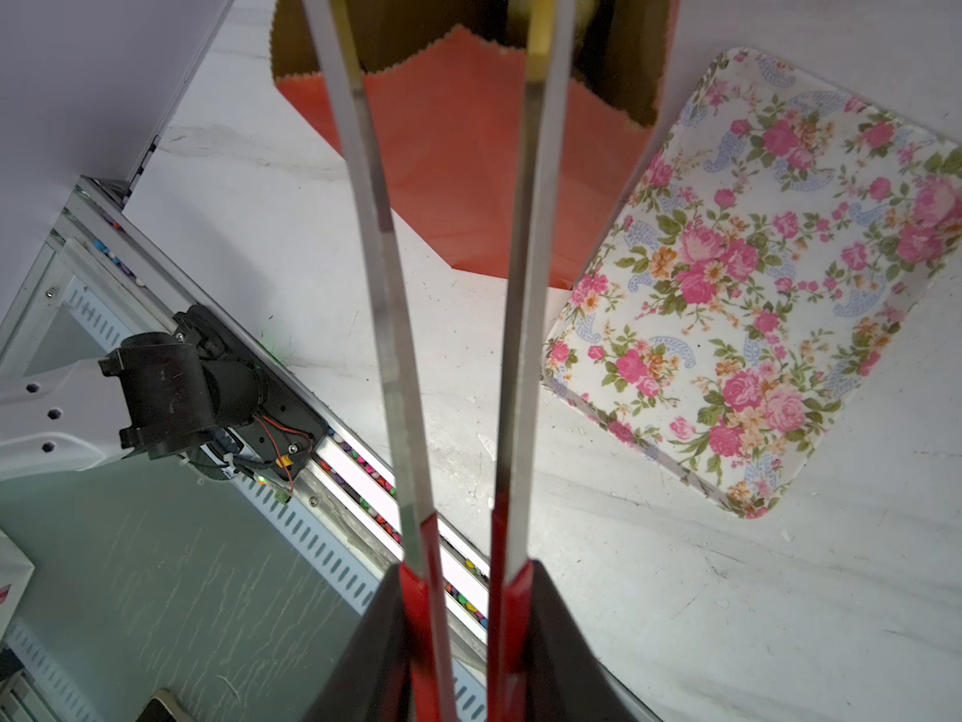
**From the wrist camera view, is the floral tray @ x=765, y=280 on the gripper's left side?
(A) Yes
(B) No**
(B) No

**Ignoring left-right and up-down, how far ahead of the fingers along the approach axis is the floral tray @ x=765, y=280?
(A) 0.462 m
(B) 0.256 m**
(B) 0.256 m

